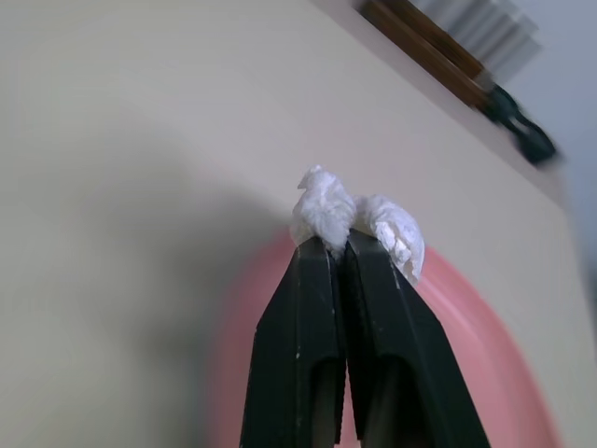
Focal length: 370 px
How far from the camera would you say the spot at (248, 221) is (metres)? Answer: 0.210
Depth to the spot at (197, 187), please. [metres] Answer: 0.206
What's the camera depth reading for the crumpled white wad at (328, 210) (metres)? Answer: 0.094
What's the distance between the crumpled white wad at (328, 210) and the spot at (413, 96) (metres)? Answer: 0.416
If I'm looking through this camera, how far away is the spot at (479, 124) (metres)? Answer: 0.528
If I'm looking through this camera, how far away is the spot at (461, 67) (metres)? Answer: 0.549
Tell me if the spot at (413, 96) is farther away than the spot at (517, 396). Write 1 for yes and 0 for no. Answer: 1
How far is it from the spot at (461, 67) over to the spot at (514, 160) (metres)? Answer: 0.159
